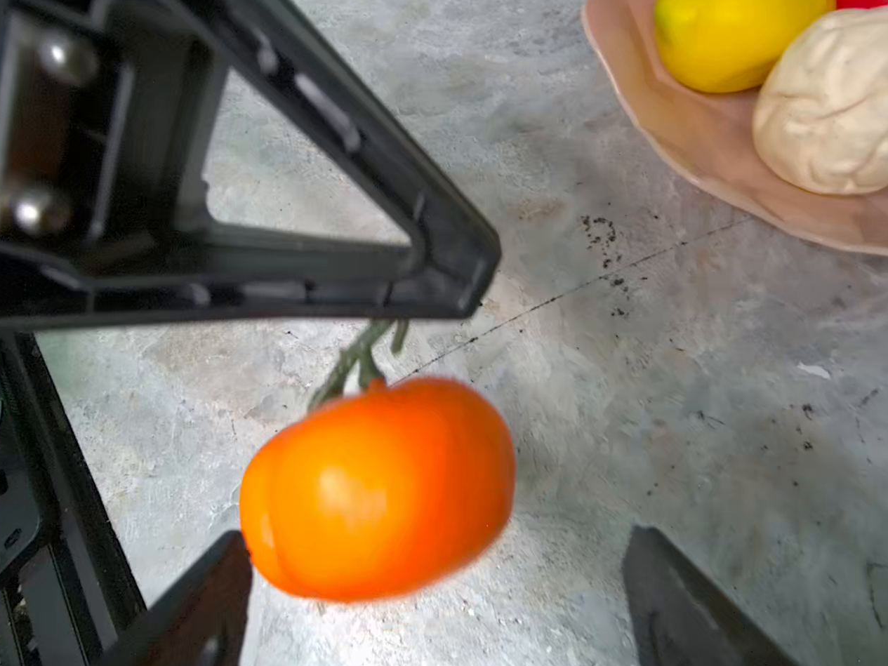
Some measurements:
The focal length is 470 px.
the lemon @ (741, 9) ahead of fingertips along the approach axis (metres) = 0.164
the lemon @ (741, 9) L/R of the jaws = right
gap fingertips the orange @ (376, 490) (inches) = 1.4
